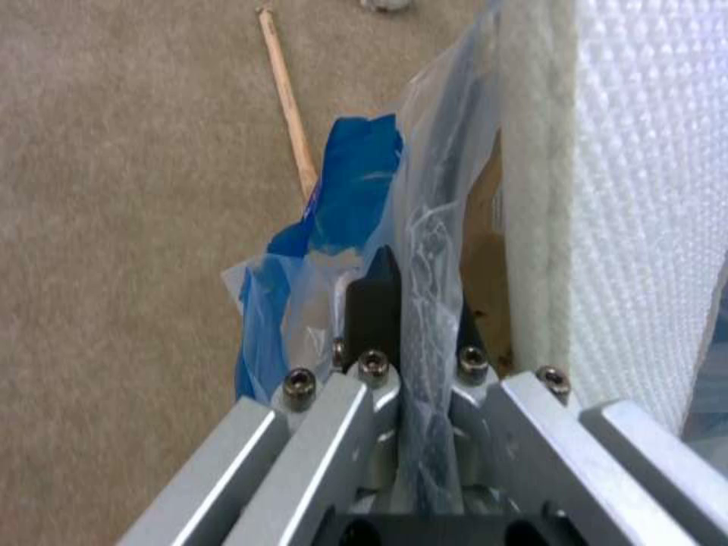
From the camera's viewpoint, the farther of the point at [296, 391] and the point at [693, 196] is the point at [693, 196].
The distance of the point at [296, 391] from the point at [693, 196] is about 13.4 cm.
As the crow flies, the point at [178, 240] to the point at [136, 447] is 15.1 cm.
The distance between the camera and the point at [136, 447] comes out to 31.0 cm.
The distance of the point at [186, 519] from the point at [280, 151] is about 41.1 cm.
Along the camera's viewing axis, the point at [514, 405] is 8.1 cm out.
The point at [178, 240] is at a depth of 37.6 cm.
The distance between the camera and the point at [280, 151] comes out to 44.2 cm.
